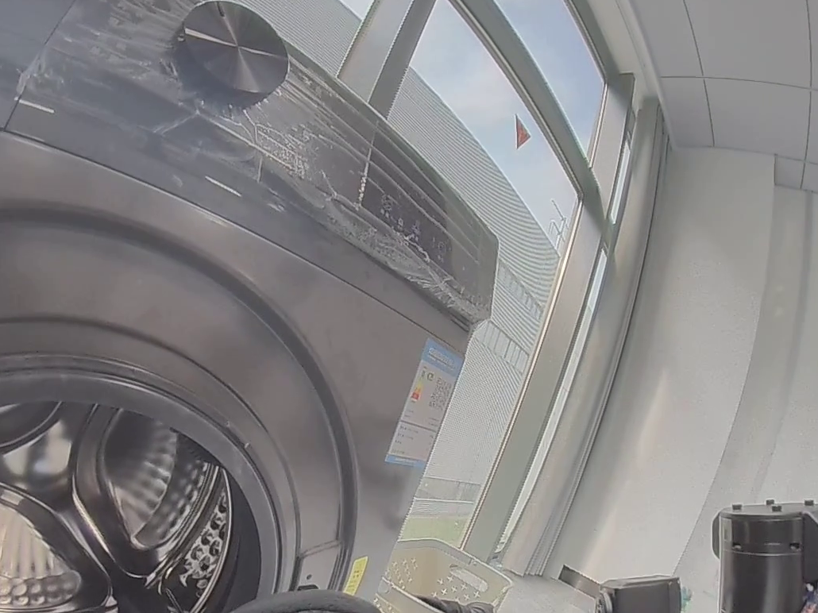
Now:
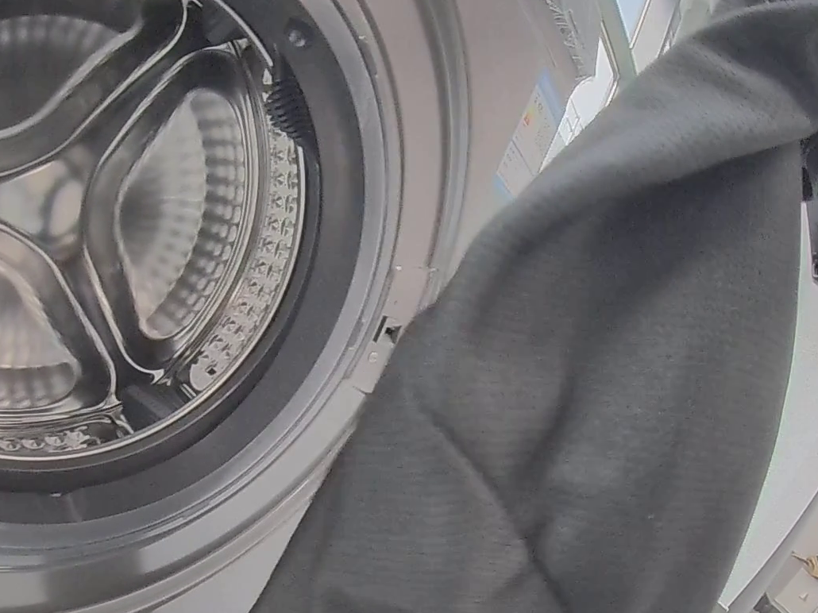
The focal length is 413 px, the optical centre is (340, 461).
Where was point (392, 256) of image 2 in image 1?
[296, 547]
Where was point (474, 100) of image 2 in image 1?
[350, 413]
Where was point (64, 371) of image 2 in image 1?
[69, 578]
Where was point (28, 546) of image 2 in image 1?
out of view
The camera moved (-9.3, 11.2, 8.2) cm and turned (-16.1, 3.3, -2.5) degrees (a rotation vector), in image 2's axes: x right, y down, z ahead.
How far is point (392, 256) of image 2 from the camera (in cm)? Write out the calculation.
Match in image 1: (296, 547)
Lens distortion: too large to triangulate
Depth by eye ≈ 26.4 cm
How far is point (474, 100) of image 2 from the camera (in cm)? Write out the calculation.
Match in image 1: (350, 413)
Lens distortion: too large to triangulate
Depth by eye ≈ 20.7 cm
